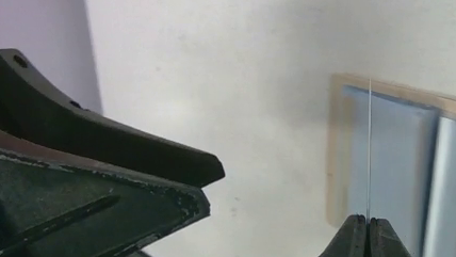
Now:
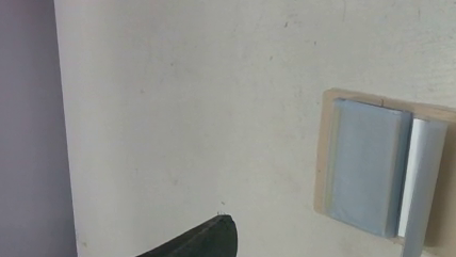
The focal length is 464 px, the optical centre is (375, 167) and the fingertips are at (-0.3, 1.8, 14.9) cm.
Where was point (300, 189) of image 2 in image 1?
[311, 193]
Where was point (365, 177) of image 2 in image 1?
[382, 190]
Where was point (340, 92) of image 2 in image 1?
[349, 77]
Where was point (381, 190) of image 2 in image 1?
[402, 208]
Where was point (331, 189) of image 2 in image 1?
[343, 198]
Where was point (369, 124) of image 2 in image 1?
[383, 122]
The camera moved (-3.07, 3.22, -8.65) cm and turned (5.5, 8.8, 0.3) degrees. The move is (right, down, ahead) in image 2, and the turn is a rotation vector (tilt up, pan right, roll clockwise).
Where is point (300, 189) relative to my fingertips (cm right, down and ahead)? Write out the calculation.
Match in image 1: (311, 193)
Lens distortion: small
With the camera's turn undone = (311, 193) rotated by (-5.5, -8.8, -0.3) degrees = (235, 240)
Parallax in x = 235 − 300 = -65 px
Pixels from centre = 235 − 375 = -140 px
Depth = (focal length × move right − pixels from centre × move ahead) / parallax = (464 × (-3.07) − (-140) × (-8.65)) / (-65) = (-1424.48 − 1211) / (-65) = -2635.48 / (-65) = 40.5 cm
Right of the camera = (x − centre x) × depth / focal length = (300 − 375) × 40.5 / 464 = -6.5 cm
Down from the camera = (y − centre y) × depth / focal length = (189 − 167) × 40.5 / 464 = 1.9 cm
From the fingertips = (right, down, depth) − fingertips = (-6.5, 1.9, 40.5) − (-0.3, 1.8, 14.9) = (-6.2, 0.1, 25.6) cm
Between the fingers? no
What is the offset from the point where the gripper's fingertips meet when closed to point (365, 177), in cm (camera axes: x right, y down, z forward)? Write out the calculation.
Match in image 1: (382, 190)
Lens distortion: small
With the camera's turn undone = (382, 190) rotated by (-5.5, -8.8, -0.3) degrees = (310, 236)
Parallax in y = 236 − 177 = 59 px
Pixels from centre = 236 − 167 = 69 px
Depth = (focal length × move down − pixels from centre × move ahead) / parallax = (464 × 3.22 − 69 × (-8.65)) / 59 = (1494.08 − (-596.85)) / 59 = 2090.93 / 59 = 35.4 cm
Right of the camera = (x − centre x) × depth / focal length = (365 − 375) × 35.4 / 464 = -0.8 cm
Down from the camera = (y − centre y) × depth / focal length = (177 − 167) × 35.4 / 464 = 0.8 cm
From the fingertips = (right, down, depth) − fingertips = (-0.8, 0.8, 35.4) − (-0.3, 1.8, 14.9) = (-0.5, -1.0, 20.5) cm
Between the fingers? no
